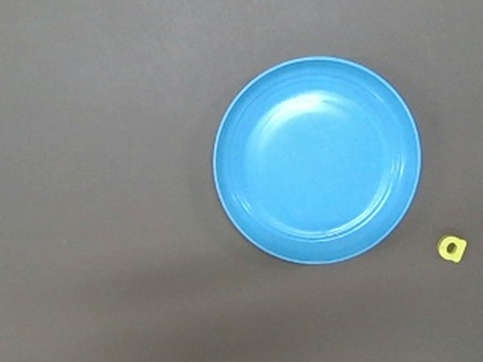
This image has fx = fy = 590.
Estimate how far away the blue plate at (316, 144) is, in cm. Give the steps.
Physical size ≈ 19.6 cm
Edge pixels: (213, 160), (420, 160)
Apparent size = 420 - 213 = 207 px
Distance from the camera = focal length * physical size / apparent size = 590 * 19.6 / 207 = 55.9 cm
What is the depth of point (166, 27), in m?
0.56
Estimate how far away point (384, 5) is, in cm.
55.5
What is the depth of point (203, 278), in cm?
59.6
